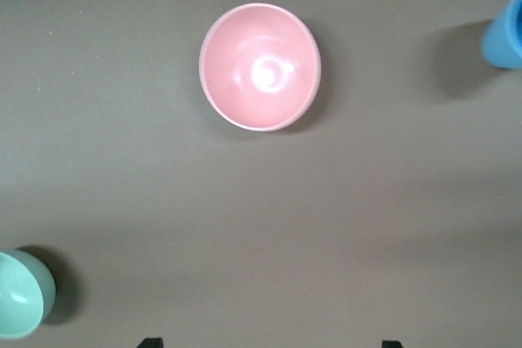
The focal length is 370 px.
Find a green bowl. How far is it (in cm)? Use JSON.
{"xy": [24, 283], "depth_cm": 55.7}
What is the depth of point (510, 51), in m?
0.355
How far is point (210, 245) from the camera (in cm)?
52.1
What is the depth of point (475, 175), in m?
0.458
